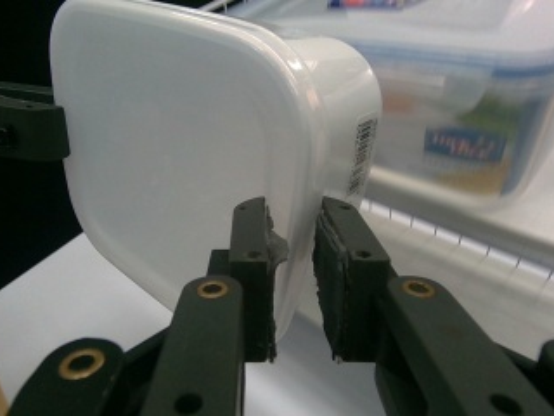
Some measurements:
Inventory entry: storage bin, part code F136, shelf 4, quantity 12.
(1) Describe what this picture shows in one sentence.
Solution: A black two-fingered gripper is at the edge of a white plastic container tilted on its side, with a clear labelled container behind it on a white surface.
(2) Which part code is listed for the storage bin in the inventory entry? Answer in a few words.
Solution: F136
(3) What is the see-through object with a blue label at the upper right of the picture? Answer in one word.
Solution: Container
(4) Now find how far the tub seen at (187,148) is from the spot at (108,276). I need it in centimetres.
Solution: Around 37.8 centimetres, point to point.
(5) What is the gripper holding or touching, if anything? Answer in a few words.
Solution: A white plastic container
